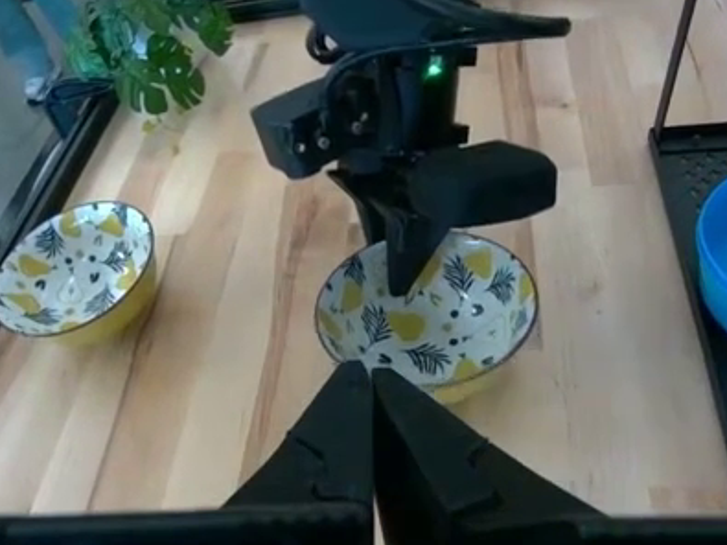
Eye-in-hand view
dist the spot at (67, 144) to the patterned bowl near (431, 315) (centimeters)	40.8
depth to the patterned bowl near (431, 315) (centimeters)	37.4
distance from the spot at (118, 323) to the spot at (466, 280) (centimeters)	23.1
